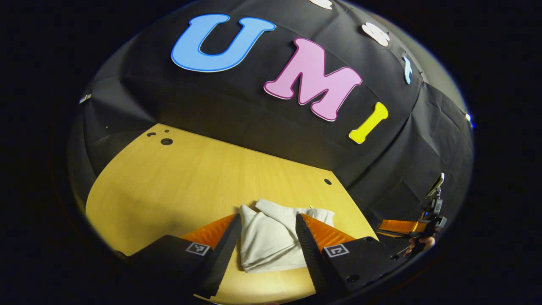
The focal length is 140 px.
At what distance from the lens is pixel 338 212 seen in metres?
0.55

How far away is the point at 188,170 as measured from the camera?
412mm

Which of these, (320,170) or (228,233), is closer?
(228,233)

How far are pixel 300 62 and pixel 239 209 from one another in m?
0.57

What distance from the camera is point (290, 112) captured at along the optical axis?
0.51 meters

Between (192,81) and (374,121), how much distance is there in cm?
84.9

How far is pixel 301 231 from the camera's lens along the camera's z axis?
4.33 inches

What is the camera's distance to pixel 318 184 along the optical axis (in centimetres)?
70.6

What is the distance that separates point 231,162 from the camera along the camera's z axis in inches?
22.35

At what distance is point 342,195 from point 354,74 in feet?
2.40

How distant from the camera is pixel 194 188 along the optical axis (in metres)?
0.36

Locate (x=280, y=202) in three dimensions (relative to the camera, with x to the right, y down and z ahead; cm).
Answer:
(3.4, 19.8, 47.0)

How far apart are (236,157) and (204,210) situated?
339 mm

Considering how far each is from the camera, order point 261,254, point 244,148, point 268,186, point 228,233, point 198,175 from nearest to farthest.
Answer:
point 228,233 → point 261,254 → point 198,175 → point 268,186 → point 244,148

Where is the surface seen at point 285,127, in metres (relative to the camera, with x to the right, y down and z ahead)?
(0.062, -0.135, 0.576)

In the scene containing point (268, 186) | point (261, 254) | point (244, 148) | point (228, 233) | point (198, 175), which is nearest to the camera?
point (228, 233)

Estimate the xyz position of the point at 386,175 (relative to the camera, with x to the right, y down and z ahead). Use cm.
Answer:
(84.6, 16.9, 71.1)

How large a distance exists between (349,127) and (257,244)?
64.4cm

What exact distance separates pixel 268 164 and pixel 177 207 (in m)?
0.48

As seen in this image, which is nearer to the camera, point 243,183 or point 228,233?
point 228,233

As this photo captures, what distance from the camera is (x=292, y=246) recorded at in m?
0.29

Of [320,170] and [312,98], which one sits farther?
[320,170]

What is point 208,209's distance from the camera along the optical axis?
0.32m
